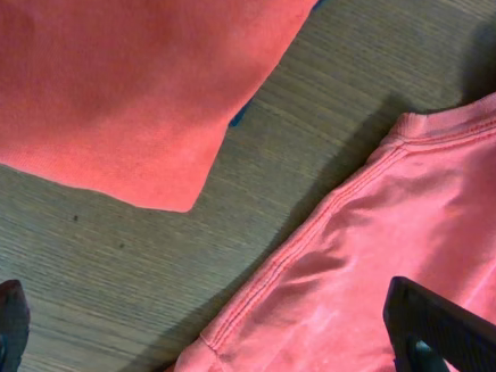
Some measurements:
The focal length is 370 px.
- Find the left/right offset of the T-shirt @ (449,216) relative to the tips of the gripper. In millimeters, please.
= right 148
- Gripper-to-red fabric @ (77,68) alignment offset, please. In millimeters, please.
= left 43, then up 48
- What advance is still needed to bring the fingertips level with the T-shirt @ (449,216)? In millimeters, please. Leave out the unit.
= 118
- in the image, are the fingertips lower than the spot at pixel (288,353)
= no
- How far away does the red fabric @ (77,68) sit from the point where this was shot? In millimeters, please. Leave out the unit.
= 124
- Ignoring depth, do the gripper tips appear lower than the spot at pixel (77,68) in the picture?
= yes
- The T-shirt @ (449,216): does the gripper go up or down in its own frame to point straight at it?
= down
